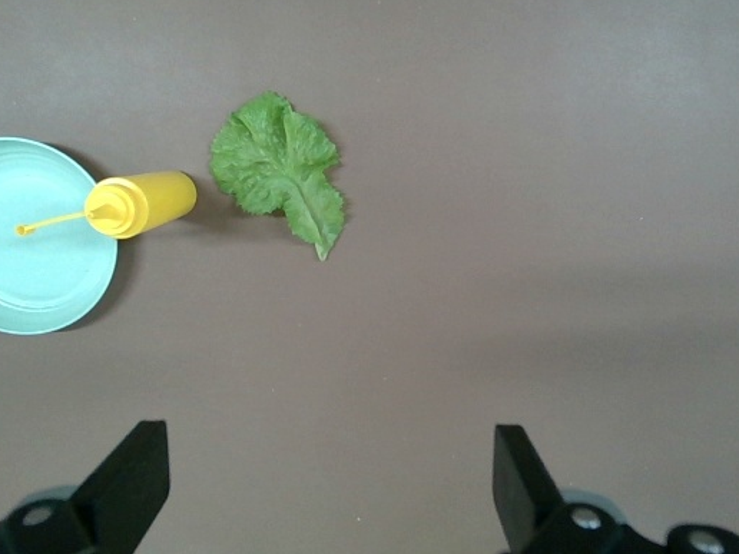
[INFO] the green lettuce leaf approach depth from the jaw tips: 0.395m
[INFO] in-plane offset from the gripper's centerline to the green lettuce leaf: left 0.076m and up 0.080m
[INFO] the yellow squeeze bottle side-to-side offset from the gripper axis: left 0.162m
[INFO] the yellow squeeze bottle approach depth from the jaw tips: 0.277m
